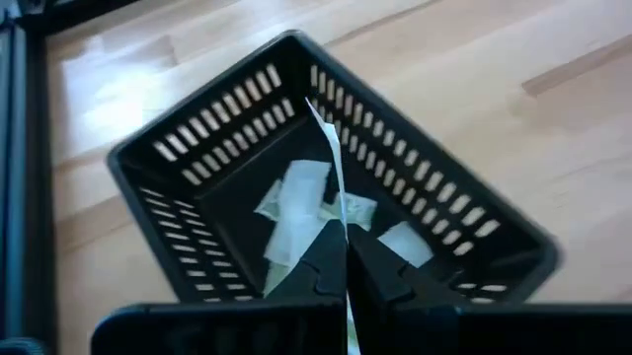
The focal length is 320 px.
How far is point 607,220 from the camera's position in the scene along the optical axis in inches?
6.22

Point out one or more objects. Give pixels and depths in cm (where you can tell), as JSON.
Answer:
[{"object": "black basket", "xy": [198, 159], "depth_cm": 17.6}, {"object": "pale strip", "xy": [336, 151]}]

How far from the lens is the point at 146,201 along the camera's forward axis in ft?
0.463

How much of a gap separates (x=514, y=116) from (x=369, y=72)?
9.3 cm

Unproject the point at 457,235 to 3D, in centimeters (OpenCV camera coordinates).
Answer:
(6.2, 2.5, 14.3)

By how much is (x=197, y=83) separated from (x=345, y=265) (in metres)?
0.205

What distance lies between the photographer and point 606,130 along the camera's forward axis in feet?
0.581

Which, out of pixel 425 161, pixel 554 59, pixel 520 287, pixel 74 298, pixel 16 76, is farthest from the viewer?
pixel 16 76

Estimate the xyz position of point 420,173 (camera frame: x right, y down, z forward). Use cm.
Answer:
(4.5, -0.3, 14.1)

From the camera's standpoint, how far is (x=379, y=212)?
17.1 cm

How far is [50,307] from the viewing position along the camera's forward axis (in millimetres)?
173

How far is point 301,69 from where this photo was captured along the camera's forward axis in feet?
0.563

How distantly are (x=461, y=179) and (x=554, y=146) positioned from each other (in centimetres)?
9.8

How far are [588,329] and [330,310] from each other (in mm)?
30

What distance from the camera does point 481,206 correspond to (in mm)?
121

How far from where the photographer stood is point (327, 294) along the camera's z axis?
0.200ft

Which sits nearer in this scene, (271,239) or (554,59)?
(271,239)

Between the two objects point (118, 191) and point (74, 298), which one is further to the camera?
point (118, 191)
